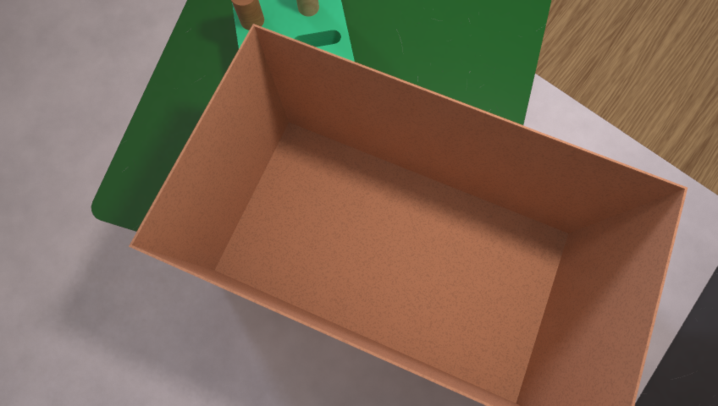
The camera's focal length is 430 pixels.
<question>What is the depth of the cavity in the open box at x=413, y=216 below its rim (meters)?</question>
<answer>0.17 m</answer>
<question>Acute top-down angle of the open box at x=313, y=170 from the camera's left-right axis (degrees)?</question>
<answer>23°</answer>
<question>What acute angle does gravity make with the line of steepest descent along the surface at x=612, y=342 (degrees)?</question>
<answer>0°</answer>
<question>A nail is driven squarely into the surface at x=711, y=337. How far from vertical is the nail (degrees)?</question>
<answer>90°</answer>
